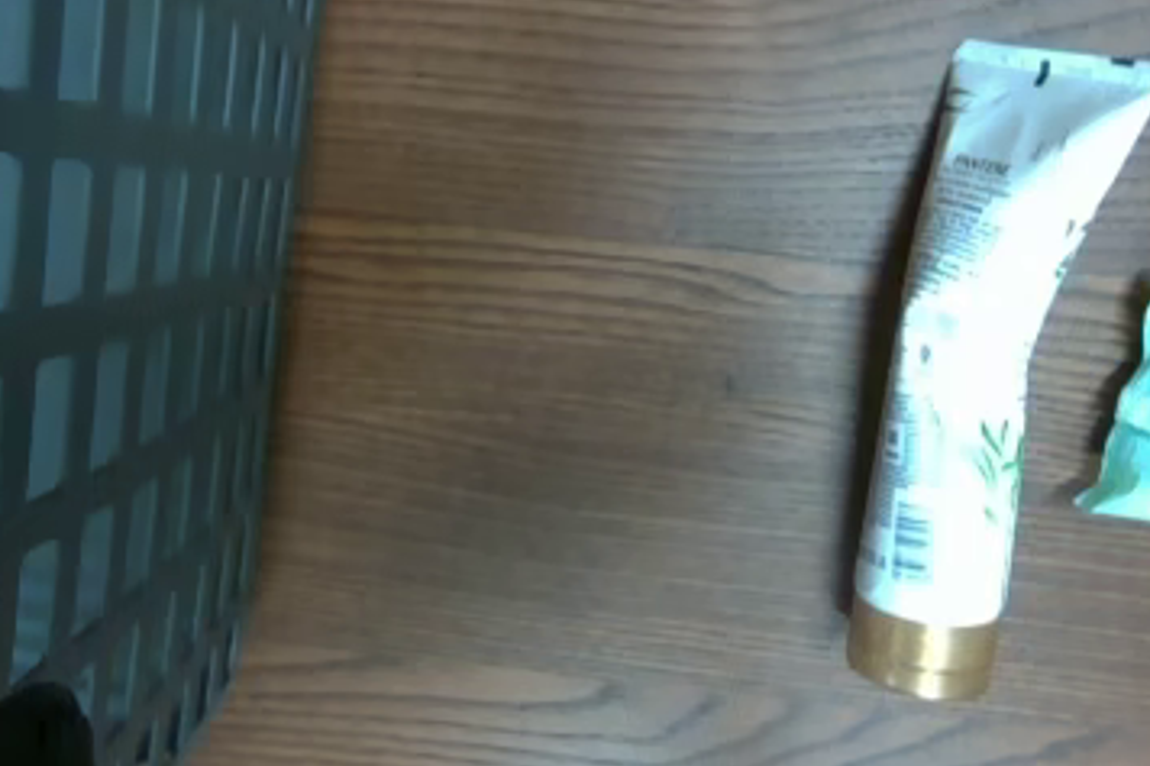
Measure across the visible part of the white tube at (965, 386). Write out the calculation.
True size: about 20.4 cm
Endpoints: (879, 680), (1064, 53)
Size in pixels = sqrt((1064 - 879)^2 + (680 - 53)^2) = 654 px
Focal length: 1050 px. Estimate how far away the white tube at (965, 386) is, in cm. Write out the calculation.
Distance = focal length * true size / size in pixels = 1050 * 20.4 / 654 = 32.8 cm
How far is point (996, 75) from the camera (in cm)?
32.8
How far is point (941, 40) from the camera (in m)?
0.352
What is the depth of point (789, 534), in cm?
37.9
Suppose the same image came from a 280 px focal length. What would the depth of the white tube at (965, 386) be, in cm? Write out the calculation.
Distance = focal length * true size / size in pixels = 280 * 20.4 / 654 = 8.7 cm
